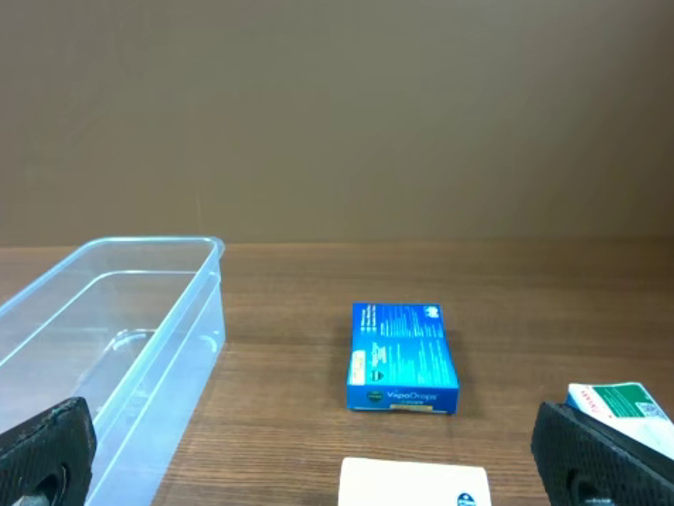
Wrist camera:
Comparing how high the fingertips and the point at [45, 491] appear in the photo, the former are higher.
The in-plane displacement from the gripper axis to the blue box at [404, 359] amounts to 0.060 m to the right and 0.154 m down.
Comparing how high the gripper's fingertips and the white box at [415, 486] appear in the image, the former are higher.
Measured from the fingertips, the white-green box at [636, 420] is 0.301 m away.
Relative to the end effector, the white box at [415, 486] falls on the right.
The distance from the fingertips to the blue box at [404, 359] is 0.277 m.
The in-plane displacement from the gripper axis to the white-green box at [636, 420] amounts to 0.204 m to the right and 0.154 m down.
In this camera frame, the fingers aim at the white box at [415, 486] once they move down.
